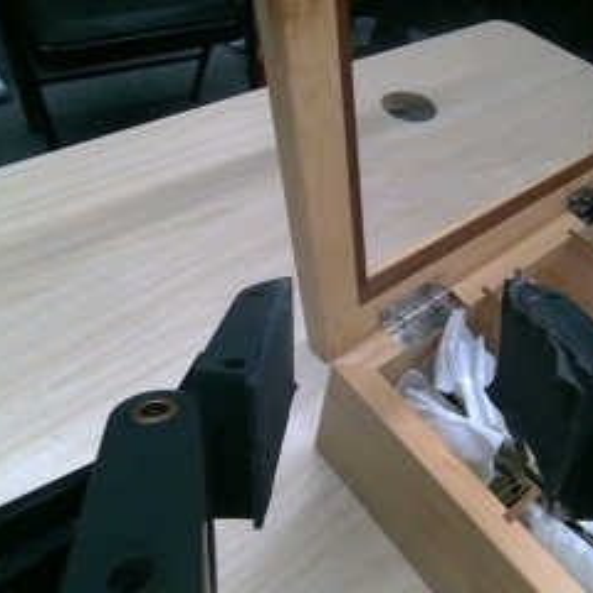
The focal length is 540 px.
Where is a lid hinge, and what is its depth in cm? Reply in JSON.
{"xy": [416, 315], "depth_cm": 22.3}
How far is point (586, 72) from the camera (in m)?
0.263
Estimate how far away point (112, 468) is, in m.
0.061
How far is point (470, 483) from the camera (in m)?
0.179
